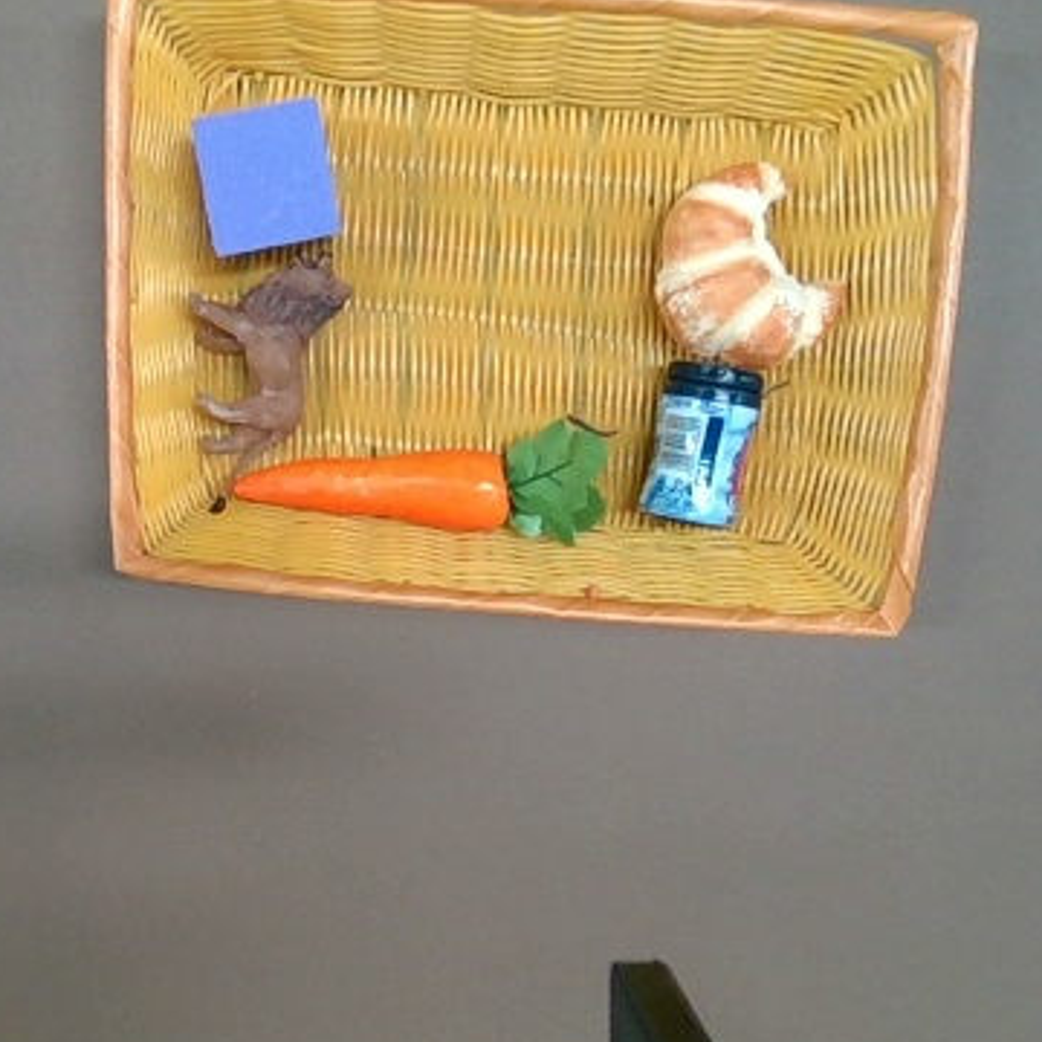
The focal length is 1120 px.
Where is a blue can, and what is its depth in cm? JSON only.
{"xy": [710, 397], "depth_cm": 54.6}
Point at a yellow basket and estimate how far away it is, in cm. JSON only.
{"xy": [516, 123], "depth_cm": 56.3}
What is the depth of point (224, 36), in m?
0.526
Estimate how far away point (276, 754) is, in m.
0.625
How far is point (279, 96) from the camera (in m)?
0.557
